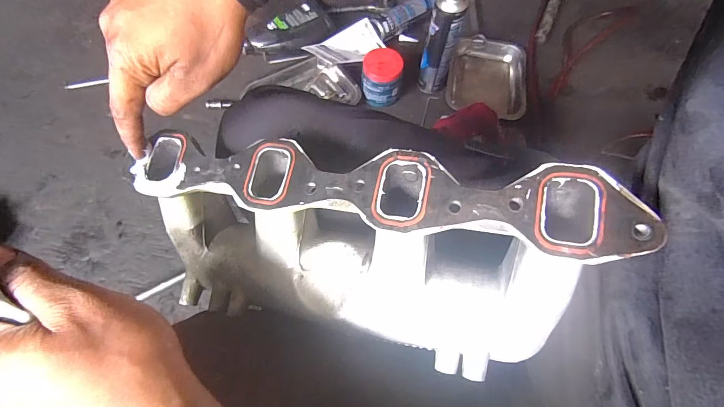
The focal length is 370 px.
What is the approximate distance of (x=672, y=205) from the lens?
24.1 centimetres

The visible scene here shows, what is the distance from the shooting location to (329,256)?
0.313 meters

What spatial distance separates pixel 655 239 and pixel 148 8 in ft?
1.146

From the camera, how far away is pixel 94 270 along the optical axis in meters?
0.732

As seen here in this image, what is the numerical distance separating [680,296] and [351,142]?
0.253 metres

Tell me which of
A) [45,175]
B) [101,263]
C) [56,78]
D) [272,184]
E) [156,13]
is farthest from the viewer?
[56,78]

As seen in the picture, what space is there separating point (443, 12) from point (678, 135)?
2.044ft

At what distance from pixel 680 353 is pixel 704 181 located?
0.092m

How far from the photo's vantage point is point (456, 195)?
0.250 m

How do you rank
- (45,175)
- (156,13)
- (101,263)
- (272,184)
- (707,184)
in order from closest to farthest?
(707,184) < (156,13) < (272,184) < (101,263) < (45,175)

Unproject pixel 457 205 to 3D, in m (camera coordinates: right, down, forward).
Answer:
(0.065, 0.001, 0.251)

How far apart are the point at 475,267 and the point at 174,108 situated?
10.41 inches

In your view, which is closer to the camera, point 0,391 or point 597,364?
point 0,391

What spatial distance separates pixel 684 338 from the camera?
0.200m

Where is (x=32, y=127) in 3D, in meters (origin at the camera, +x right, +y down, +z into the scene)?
(-0.768, -0.177, 0.866)

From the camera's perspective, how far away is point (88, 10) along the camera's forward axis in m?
1.022

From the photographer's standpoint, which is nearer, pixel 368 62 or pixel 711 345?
pixel 711 345

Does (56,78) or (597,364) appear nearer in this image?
(597,364)

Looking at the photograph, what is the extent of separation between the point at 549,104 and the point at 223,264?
882mm

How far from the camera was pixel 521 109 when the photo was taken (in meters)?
0.869

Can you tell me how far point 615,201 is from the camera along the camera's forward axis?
0.224 metres

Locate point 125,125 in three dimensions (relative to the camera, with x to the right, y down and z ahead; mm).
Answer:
(-186, -61, 291)

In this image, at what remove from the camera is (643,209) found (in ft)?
0.721
